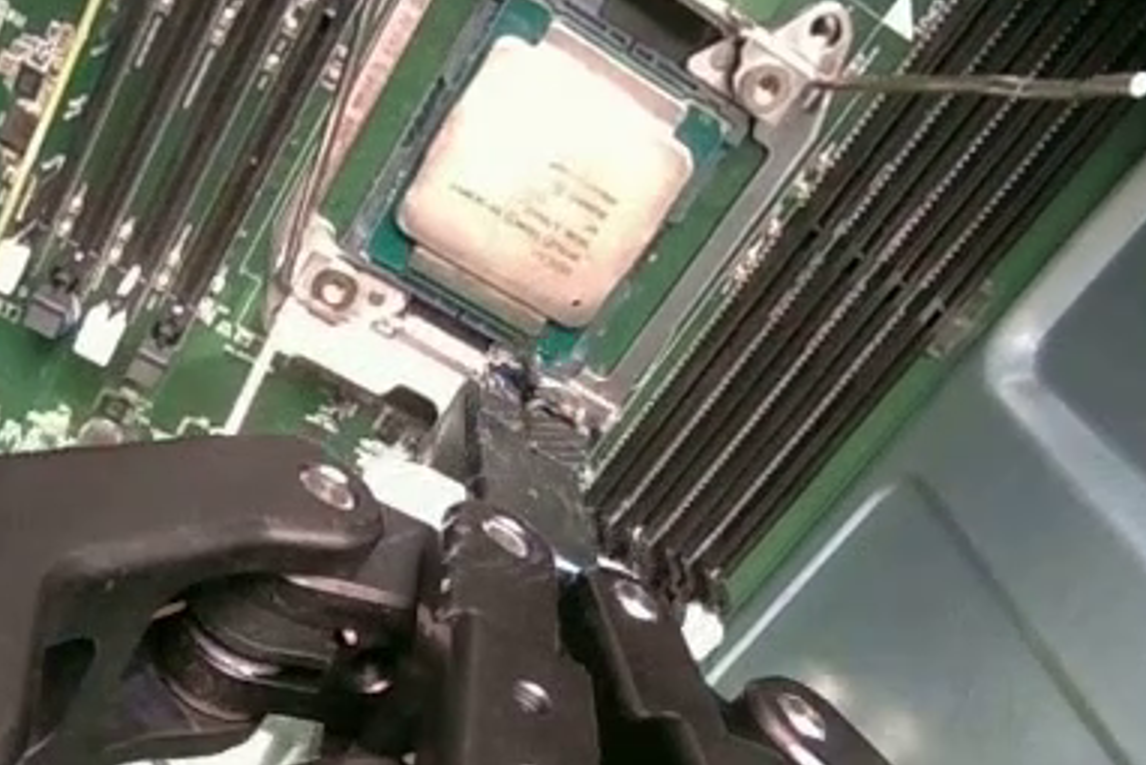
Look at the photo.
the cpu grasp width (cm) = 4.2
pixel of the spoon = Not visible.
